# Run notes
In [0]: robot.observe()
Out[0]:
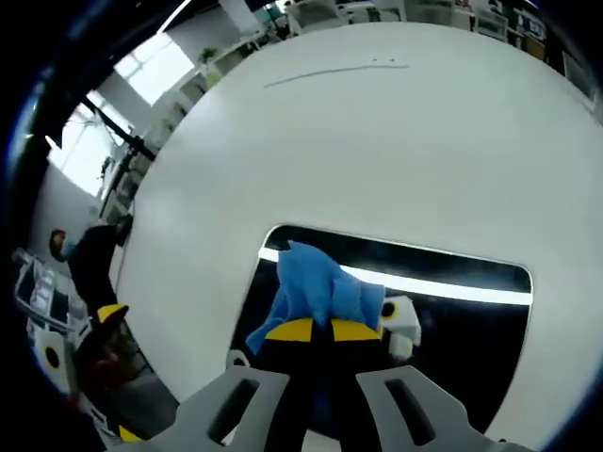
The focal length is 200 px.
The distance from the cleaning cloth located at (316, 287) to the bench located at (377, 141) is 153 mm.
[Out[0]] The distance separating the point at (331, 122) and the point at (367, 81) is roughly 117 mm.
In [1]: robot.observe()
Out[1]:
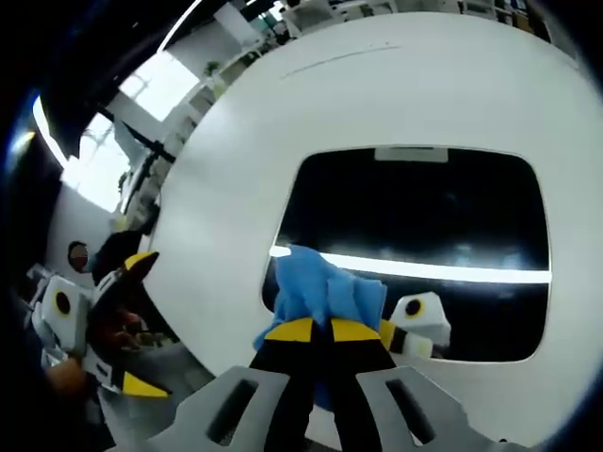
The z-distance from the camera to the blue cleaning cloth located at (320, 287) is 116 mm.
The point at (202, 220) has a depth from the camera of 273 mm.
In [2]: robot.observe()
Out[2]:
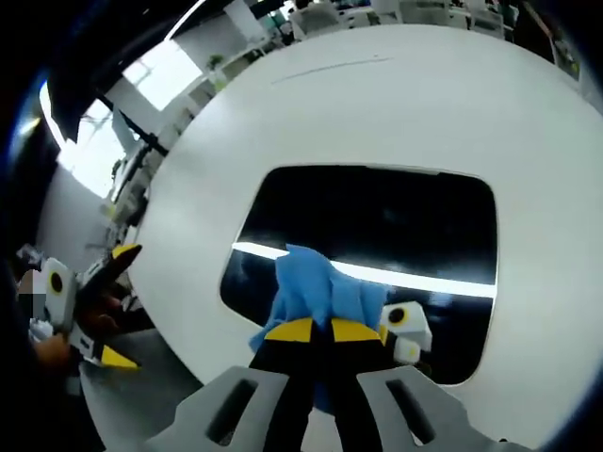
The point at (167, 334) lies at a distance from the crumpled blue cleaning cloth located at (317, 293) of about 248 mm.
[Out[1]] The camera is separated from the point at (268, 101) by 342 mm.
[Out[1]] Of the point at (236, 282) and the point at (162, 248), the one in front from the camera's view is the point at (236, 282).
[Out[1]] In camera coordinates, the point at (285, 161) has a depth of 225 mm.
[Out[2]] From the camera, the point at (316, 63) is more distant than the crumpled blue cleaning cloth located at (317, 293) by 257 mm.
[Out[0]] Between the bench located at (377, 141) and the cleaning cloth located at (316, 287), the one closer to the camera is the cleaning cloth.
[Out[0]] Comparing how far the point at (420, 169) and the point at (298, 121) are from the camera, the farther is the point at (298, 121).
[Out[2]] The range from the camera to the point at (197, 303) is 192 mm.
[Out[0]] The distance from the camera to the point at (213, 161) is 279 mm.
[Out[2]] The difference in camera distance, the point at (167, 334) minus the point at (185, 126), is -3255 mm.
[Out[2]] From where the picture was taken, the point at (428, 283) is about 112 mm away.
